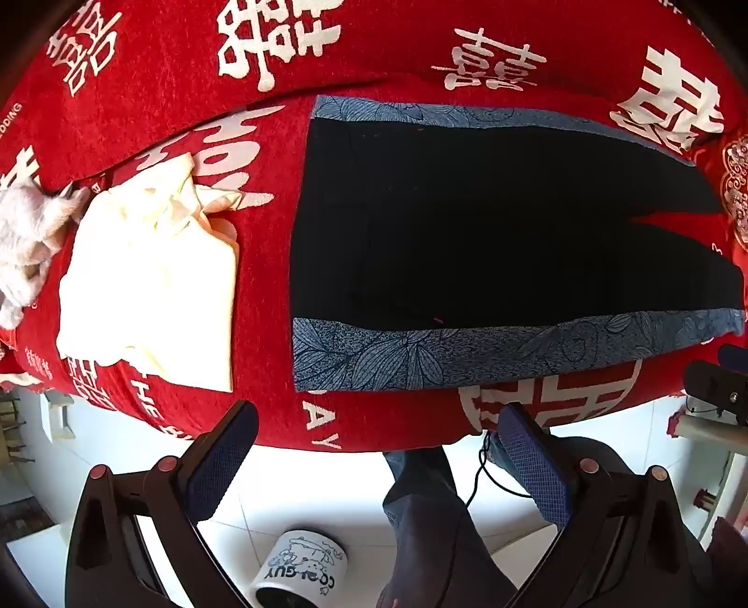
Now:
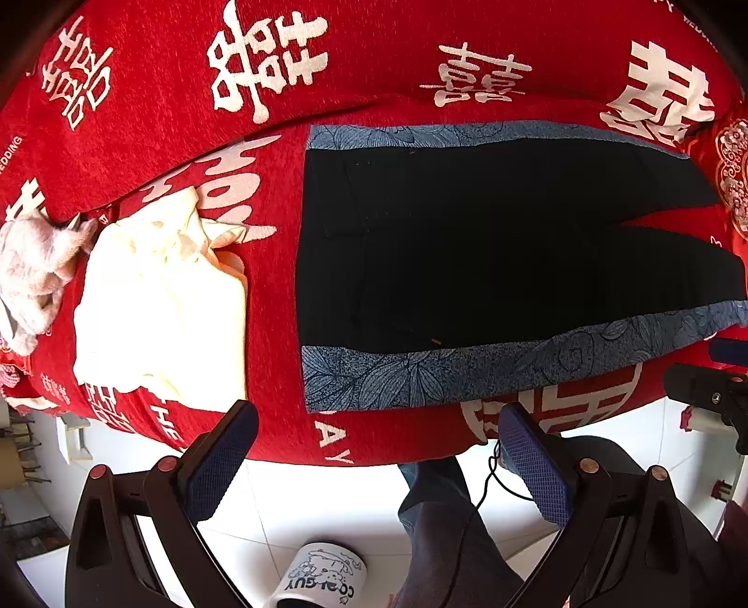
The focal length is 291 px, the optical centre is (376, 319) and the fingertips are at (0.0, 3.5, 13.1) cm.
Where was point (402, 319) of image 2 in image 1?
[403, 294]
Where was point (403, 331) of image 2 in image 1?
[404, 309]
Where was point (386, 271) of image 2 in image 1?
[388, 243]
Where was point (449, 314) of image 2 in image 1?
[453, 292]
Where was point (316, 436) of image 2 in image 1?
[303, 418]
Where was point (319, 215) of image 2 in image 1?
[319, 183]
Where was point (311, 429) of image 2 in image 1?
[298, 410]
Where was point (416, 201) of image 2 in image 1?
[423, 176]
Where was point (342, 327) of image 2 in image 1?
[339, 304]
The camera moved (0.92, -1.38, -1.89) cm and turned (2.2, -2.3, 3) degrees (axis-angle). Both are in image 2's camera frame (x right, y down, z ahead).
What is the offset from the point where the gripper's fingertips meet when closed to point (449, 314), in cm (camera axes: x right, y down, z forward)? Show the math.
Match in image 1: (453, 292)
Lens distortion: small
Without the rotation = (453, 292) rotated by (-2.2, 2.3, -3) degrees = (464, 299)
Shift in x = 464 - 449 = 15 px
Pixels from centre = 464 - 376 = 88 px
Depth = (focal length * move right - pixels from centre * move ahead) / shift = (291 * 0.92 - 88 * (-1.89)) / 15 = (267.72 - (-166.32)) / 15 = 434.04 / 15 = 28.9 cm
Right of the camera ~ 7.5 cm
Down from the camera ~ -0.5 cm
From the fingertips = (right, down, depth) - fingertips = (7.5, -0.5, 28.9) - (0.0, 3.5, 13.1) = (7.5, -4.0, 15.8) cm
Would closing now pinch that exact spot? no
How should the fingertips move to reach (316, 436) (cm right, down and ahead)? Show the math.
Match in image 1: (303, 418)
Lens distortion: small
Without the rotation = (303, 418) rotated by (-2.2, 2.3, -3) degrees = (320, 433)
Shift in x = 320 - 316 = 4 px, too small to triangulate
Depth by eye ~ 32.5 cm
Right of the camera ~ -7.2 cm
Down from the camera ~ 14.1 cm
From the fingertips = (right, down, depth) - fingertips = (-7.2, 14.1, 32.5) - (0.0, 3.5, 13.1) = (-7.2, 10.6, 19.4) cm
Would closing now pinch that exact spot? no
